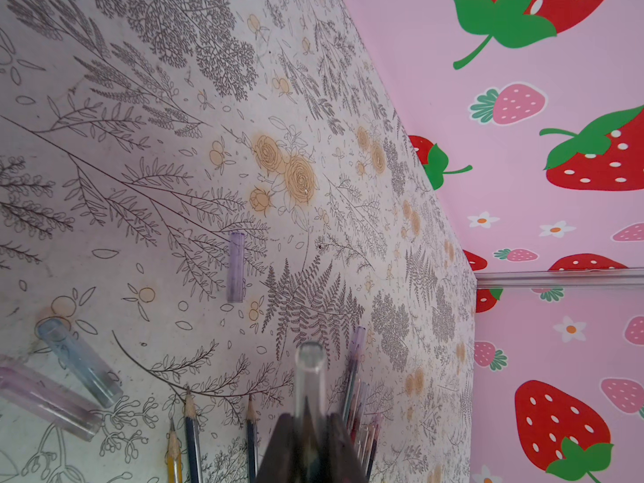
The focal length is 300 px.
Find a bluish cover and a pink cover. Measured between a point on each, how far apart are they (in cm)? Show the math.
Bluish cover: at (79, 366), depth ~ 13.8 cm
Pink cover: at (40, 403), depth ~ 12.4 cm
Offset across the image ~ 1.1 cm
Depth offset = 13.8 - 12.4 = 1.4 cm
Total distance = sqrt(offset across the image**2 + depth offset**2) = sqrt(1.1**2 + 1.4**2) = 1.8 cm
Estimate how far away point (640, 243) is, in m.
0.598
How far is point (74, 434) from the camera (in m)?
0.134
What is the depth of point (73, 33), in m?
0.145
